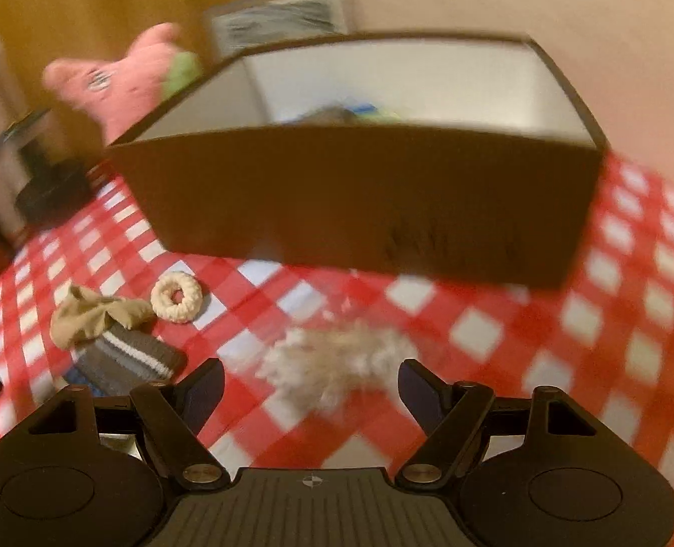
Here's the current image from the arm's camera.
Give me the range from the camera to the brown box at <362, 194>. About 21.5 cm
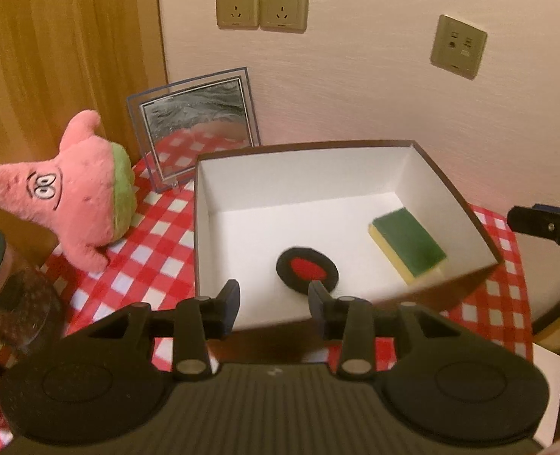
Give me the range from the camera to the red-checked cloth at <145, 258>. About 38.1 cm
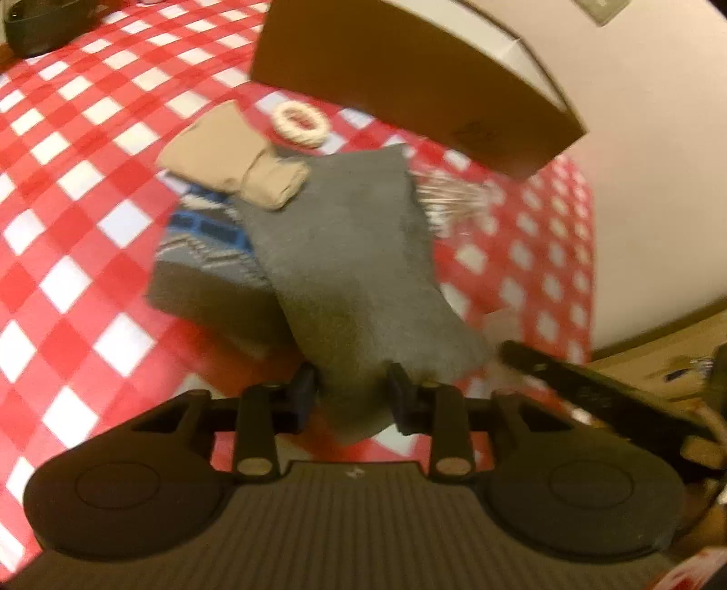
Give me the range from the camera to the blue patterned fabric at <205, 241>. About 17.3 cm
